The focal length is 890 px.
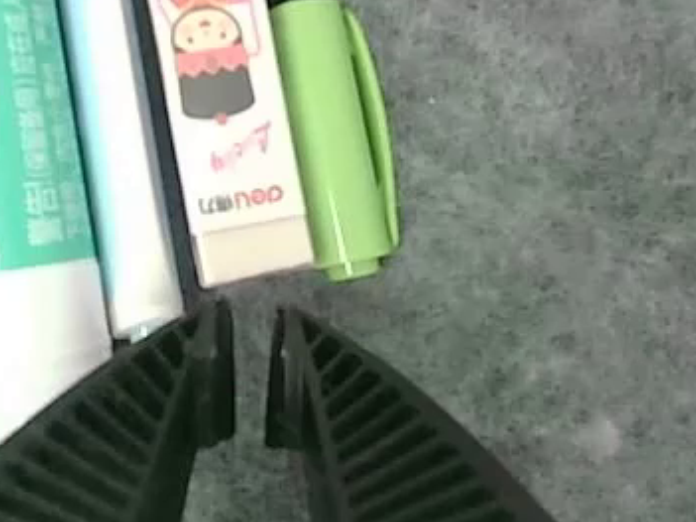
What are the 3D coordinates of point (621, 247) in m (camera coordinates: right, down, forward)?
(0.043, -0.002, 0.145)

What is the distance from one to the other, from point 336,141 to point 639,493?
0.241 feet

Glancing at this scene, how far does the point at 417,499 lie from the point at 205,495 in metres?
0.05

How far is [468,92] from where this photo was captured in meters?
0.14

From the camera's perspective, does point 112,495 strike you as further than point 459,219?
No

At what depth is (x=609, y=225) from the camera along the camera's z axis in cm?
14.5

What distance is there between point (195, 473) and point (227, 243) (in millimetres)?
37

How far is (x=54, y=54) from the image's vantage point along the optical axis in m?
0.12

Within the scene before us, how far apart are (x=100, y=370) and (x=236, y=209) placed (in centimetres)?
2.7

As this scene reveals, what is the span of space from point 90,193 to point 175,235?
16mm

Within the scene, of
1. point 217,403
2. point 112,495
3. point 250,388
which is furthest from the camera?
point 250,388

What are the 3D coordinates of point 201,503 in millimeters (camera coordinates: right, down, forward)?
(-22, 35, 133)

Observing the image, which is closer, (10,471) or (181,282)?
(10,471)

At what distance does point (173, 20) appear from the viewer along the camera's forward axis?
0.384 feet

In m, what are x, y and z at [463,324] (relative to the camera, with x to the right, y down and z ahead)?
(0.018, 0.010, 0.140)

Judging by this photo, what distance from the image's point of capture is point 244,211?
119 mm

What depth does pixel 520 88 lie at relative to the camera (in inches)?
5.59

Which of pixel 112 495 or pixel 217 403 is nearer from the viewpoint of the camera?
pixel 112 495

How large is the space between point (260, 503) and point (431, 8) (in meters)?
0.08

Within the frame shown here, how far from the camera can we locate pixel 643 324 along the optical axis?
0.477 ft

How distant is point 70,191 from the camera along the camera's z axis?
116mm

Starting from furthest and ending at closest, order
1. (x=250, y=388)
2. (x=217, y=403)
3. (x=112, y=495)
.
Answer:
1. (x=250, y=388)
2. (x=217, y=403)
3. (x=112, y=495)

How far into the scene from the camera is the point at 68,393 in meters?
0.10
